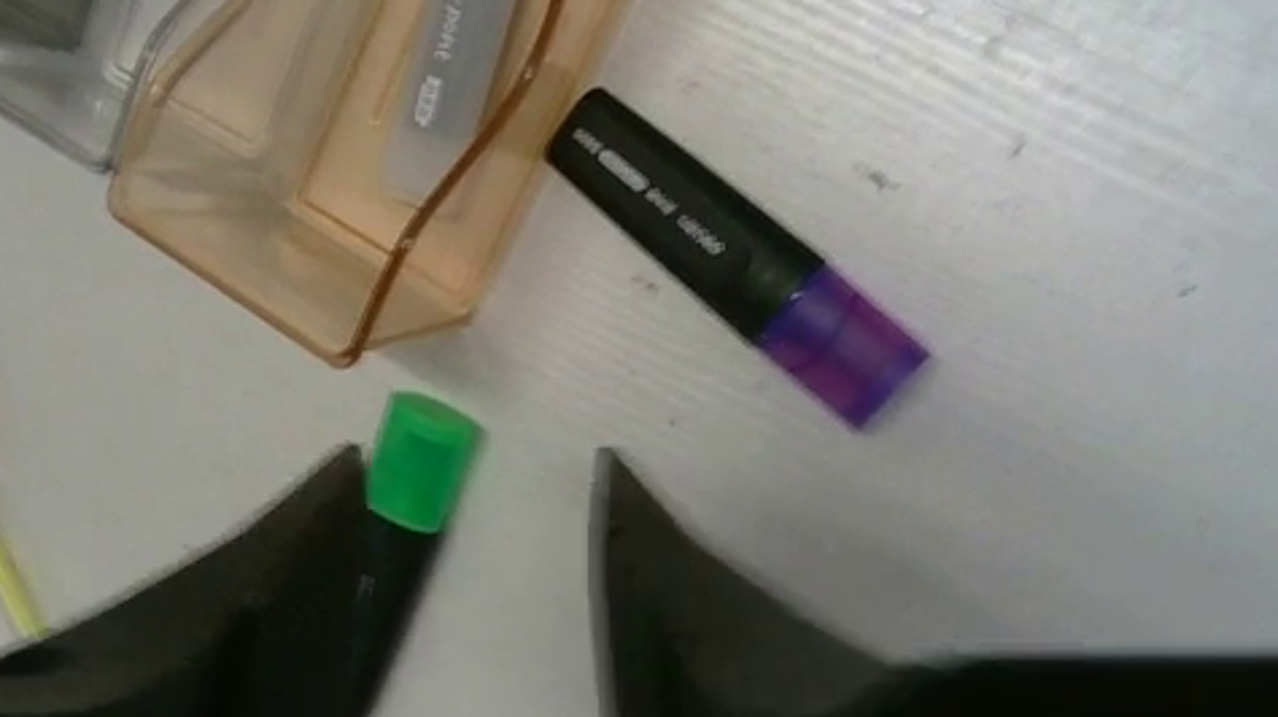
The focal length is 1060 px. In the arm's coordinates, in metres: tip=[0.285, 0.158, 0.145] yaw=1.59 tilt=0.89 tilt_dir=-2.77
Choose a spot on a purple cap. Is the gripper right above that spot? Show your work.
Purple cap: at (831, 338)
Spot straight below the gripper: (704, 384)
Gap right in the image ≈ 0.033 m
Gap up in the image ≈ 0.013 m
Image right, in the arm's axes = (cos(yaw), sin(yaw)) = (cos(1.59), sin(1.59)) = (-0.019, 1.000)
Image up, in the arm's axes = (-sin(yaw), cos(yaw)) = (-1.000, -0.019)
Move = gap right * image right + gap up * image up = 0.033 * (-0.019, 1.000) + 0.013 * (-1.000, -0.019) = (-0.014, 0.033) m
New position = tip + move = (0.285, 0.158) + (-0.014, 0.033) = (0.271, 0.191) m
Length of the move = sqrt((-0.014)^2 + 0.033^2) = 0.036 m
Lined up (within 0.02 m)? 0.036 >= 0.02, so no
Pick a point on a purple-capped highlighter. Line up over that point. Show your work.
Purple-capped highlighter: at (688, 216)
Spot straight below the gripper: (704, 384)
Gap right in the image ≈ -0.001 m
Gap up in the image ≈ 0.042 m
Image right, in the arm's axes = (cos(yaw), sin(yaw)) = (cos(1.59), sin(1.59)) = (-0.019, 1.000)
Image up, in the arm's axes = (-sin(yaw), cos(yaw)) = (-1.000, -0.019)
Move = gap right * image right + gap up * image up = -0.001 * (-0.019, 1.000) + 0.042 * (-1.000, -0.019) = (-0.042, -0.002) m
New position = tip + move = (0.285, 0.158) + (-0.042, -0.002) = (0.243, 0.156) m
Length of the move = sqrt((-0.042)^2 + (-0.002)^2) = 0.042 m
Already lined up (within 0.02 m)? 0.042 >= 0.02, so no
